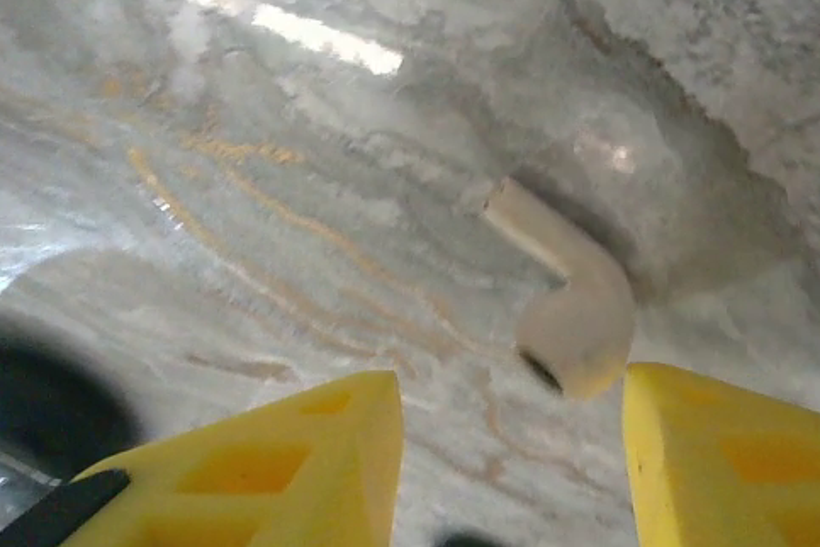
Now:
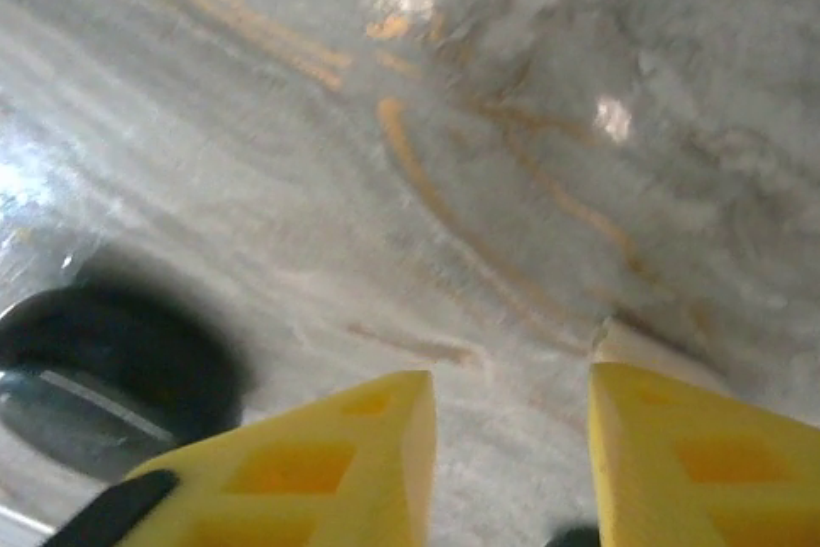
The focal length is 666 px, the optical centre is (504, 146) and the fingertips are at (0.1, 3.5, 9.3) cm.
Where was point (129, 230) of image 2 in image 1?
[0, 293]
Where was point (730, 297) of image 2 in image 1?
[449, 283]
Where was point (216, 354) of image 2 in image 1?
[100, 399]
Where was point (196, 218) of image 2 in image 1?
[42, 273]
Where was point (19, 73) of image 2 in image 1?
out of view
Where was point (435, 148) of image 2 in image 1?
[180, 184]
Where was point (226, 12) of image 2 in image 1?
out of view
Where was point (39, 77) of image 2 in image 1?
out of view
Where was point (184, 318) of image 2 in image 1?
[65, 368]
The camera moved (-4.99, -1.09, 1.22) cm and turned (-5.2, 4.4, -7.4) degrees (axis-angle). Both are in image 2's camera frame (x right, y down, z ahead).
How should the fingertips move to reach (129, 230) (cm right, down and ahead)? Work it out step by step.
Match in image 1: (0, 293)
Lens distortion: small
Corrected for the turn = (0, 293) rotated by (5.2, -4.4, 7.4) degrees = (-91, 166)
Parallax in x = -91 - 129 = -220 px
Pixels from centre = -91 - 504 = -595 px
Depth = (focal length · move right - pixels from centre · move ahead) / parallax = (666 · (-4.99) - (-595) · 1.22) / (-220) = (-3323.34 - (-725.9)) / (-220) = -2597.44 / (-220) = 11.8 cm
Right of the camera = (x - centre x) · depth / focal length = (129 - 504) · 11.8 / 666 = -6.6 cm
Down from the camera = (y - centre y) · depth / focal length = (230 - 146) · 11.8 / 666 = 1.5 cm
From the fingertips = (right, down, depth) - fingertips = (-6.6, 1.5, 11.8) - (0.1, 3.5, 9.3) = (-6.7, -2.0, 2.5) cm
Is that point where the fingertips would close? no
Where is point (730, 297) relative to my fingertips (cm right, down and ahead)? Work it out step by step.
Match in image 1: (449, 283)
Lens distortion: small
Corrected for the turn = (449, 283) rotated by (5.2, -4.4, 7.4) degrees = (385, 211)
Parallax in x = 385 - 730 = -345 px
Pixels from centre = 385 - 504 = -119 px
Depth = (focal length · move right - pixels from centre · move ahead) / parallax = (666 · (-4.99) - (-119) · 1.22) / (-345) = (-3323.34 - (-145.18)) / (-345) = -3178.16 / (-345) = 9.2 cm
Right of the camera = (x - centre x) · depth / focal length = (730 - 504) · 9.2 / 666 = 3.1 cm
Down from the camera = (y - centre y) · depth / focal length = (297 - 146) · 9.2 / 666 = 2.1 cm
From the fingertips = (right, down, depth) - fingertips = (3.1, 2.1, 9.2) - (0.1, 3.5, 9.3) = (3.0, -1.4, -0.1) cm
Is that point where the fingertips would close? maybe
